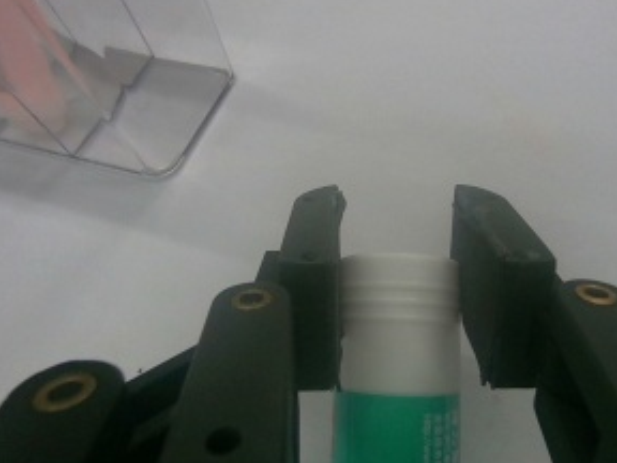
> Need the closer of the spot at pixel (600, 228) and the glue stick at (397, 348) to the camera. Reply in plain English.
Should be the glue stick at (397, 348).
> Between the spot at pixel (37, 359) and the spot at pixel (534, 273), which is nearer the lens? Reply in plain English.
It's the spot at pixel (534, 273).
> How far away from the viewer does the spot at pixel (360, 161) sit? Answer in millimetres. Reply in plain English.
That's 167 millimetres.
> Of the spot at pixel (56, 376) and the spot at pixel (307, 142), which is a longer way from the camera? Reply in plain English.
The spot at pixel (307, 142).
